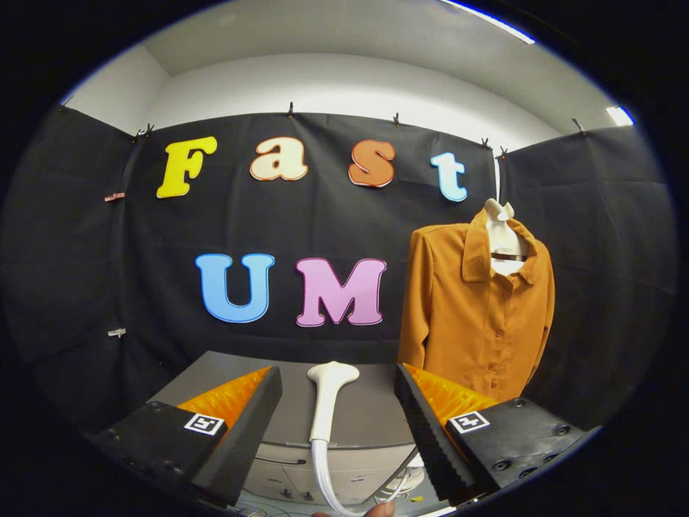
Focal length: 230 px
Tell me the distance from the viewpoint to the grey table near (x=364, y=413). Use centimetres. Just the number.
35.6
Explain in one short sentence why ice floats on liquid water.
Ice floats because it is less dense than liquid water.
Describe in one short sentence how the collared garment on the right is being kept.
It is hanging upright with its front closed.
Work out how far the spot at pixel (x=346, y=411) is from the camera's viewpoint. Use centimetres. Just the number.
36.2
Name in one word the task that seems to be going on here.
Steaming
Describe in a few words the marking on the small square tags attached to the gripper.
Black-and-white fiducial marker pattern
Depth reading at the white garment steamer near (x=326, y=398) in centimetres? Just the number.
36.3
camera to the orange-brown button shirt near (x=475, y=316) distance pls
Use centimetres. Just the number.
40.2
